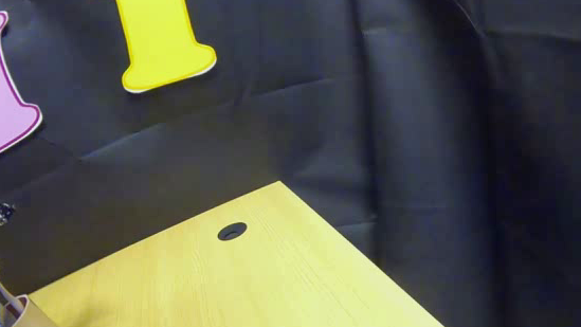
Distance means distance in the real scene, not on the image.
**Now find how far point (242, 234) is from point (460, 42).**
498 millimetres.

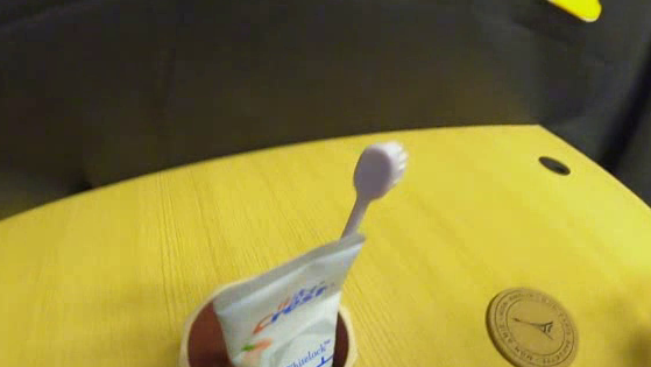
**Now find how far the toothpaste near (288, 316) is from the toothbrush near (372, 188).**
56 millimetres.

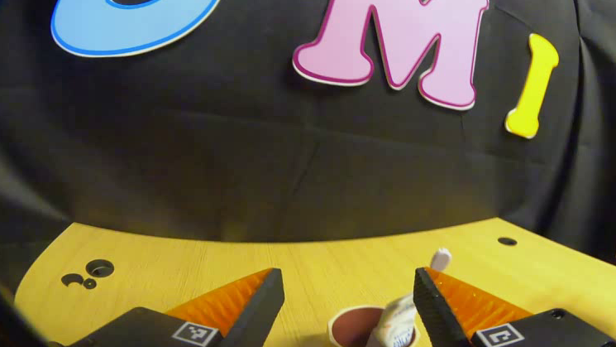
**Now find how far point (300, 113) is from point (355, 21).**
168 millimetres.

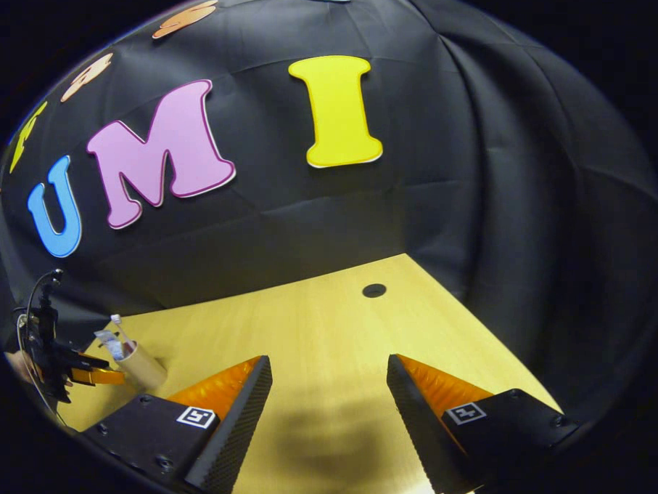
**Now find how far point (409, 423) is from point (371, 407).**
206 millimetres.

